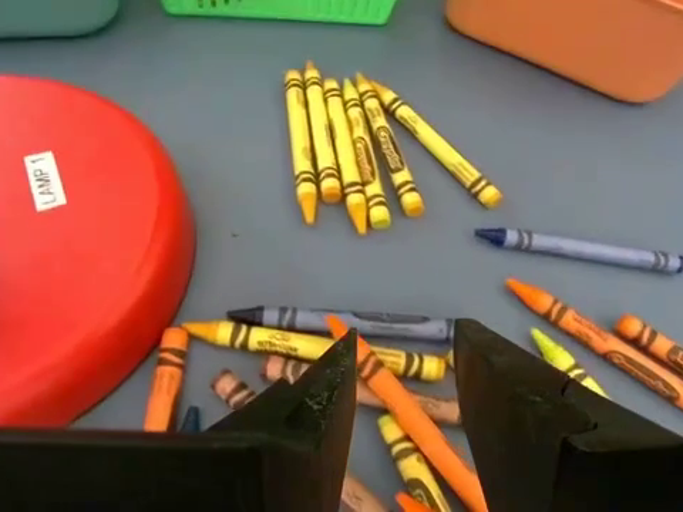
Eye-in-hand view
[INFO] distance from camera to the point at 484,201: 20.4 cm
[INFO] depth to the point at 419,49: 26.5 cm
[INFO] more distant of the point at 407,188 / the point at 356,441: The point at 407,188
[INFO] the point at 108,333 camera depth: 14.0 cm
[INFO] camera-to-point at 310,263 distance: 18.4 cm
